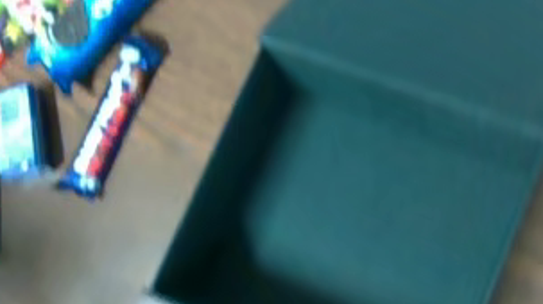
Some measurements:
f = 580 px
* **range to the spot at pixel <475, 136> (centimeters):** 37
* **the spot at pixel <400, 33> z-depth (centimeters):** 38
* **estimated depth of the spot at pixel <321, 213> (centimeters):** 43
